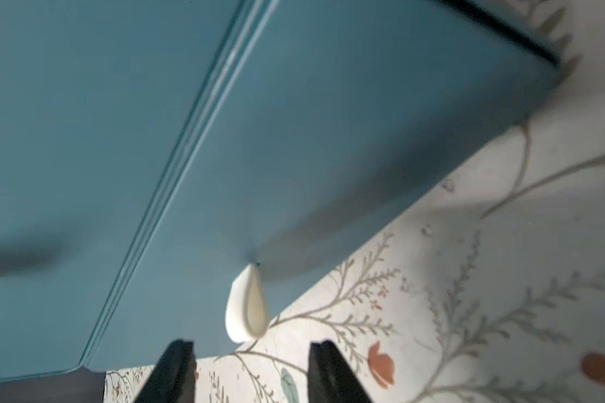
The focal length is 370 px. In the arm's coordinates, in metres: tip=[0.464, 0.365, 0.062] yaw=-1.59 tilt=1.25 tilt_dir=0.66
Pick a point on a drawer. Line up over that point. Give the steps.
Drawer: pixel (381, 79)
Spot straight below the gripper: (388, 352)
Offset right in the image ≈ 0.051 m
Offset up in the image ≈ 0.050 m
Image right, in the arm's axes = (cos(yaw), sin(yaw)) = (cos(-1.59), sin(-1.59)) = (-0.019, -1.000)
Image up, in the arm's axes = (-sin(yaw), cos(yaw)) = (1.000, -0.019)
Move = offset right * image right + offset up * image up = 0.051 * (-0.019, -1.000) + 0.050 * (1.000, -0.019) = (0.049, -0.052) m
Target = tip + move = (0.464, 0.365) + (0.049, -0.052) = (0.513, 0.313) m
Length of the move = sqrt(0.049^2 + (-0.052)^2) = 0.071 m
Lined up before moving (within 0.02 m)? 0.071 >= 0.02, so no
